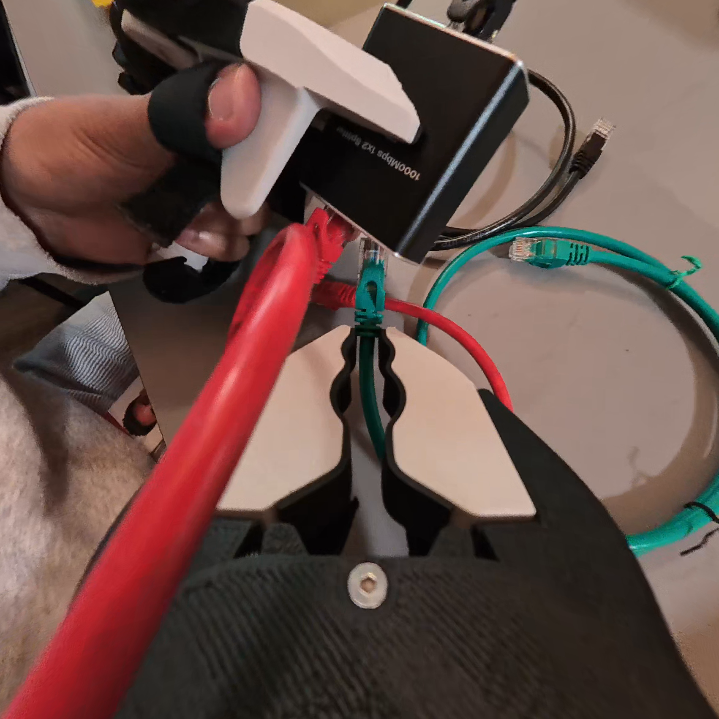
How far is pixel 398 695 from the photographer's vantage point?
42 millimetres

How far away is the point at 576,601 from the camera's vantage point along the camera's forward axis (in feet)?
0.173

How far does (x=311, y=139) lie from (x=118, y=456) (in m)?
0.218

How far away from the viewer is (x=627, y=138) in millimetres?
216

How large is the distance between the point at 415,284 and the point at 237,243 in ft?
0.320

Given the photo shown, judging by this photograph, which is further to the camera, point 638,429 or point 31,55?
point 31,55

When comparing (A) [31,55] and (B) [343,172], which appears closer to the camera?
(B) [343,172]

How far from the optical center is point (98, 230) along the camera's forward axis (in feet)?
0.519

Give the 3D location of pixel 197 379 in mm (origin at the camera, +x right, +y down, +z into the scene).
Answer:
(-88, 10, 189)

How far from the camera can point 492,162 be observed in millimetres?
219

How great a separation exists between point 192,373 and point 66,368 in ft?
0.556

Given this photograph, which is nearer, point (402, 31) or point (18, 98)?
point (402, 31)

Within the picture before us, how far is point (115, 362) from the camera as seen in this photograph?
285mm

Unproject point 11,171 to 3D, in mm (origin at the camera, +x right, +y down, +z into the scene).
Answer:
(-133, -73, 132)

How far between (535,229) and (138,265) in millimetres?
215

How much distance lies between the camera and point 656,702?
41 millimetres

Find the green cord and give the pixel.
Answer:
(369, 383)

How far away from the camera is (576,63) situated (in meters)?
0.240
